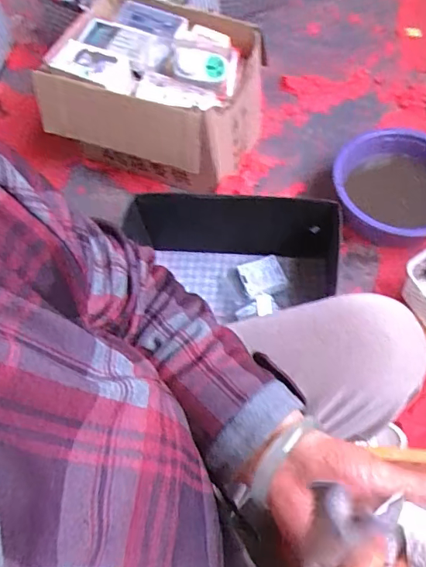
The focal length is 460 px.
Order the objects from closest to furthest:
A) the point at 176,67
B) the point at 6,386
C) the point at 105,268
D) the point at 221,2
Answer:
the point at 6,386 < the point at 105,268 < the point at 176,67 < the point at 221,2

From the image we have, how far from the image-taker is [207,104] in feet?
3.182

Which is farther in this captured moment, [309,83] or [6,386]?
[309,83]

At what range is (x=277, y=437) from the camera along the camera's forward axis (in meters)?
0.318

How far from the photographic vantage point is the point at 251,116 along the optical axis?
114.8 centimetres

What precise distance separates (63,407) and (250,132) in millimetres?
1043

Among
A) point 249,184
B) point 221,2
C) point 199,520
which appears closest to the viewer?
point 199,520

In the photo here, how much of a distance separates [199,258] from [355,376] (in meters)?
0.695

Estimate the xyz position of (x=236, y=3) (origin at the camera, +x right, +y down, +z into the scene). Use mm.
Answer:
(82, -893, 1532)

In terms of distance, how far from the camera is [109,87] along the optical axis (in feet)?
3.224

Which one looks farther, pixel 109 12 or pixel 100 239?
pixel 109 12

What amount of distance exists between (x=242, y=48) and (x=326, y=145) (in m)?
0.314

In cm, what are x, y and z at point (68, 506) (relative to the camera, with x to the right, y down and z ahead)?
(-7.1, 11.2, 23.1)

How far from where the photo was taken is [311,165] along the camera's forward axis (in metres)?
1.184

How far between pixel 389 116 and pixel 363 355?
41.89 inches

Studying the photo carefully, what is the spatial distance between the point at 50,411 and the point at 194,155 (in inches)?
32.01

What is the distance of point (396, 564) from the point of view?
10.20 inches

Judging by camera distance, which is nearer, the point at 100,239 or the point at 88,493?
the point at 88,493

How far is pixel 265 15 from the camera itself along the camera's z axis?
60.75 inches

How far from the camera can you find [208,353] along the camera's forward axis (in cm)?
35.8

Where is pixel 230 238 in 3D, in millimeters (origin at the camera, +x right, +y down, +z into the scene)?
(41, -97, 1010)

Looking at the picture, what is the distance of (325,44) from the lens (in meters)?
1.441

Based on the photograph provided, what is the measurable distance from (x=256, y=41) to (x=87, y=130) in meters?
0.417
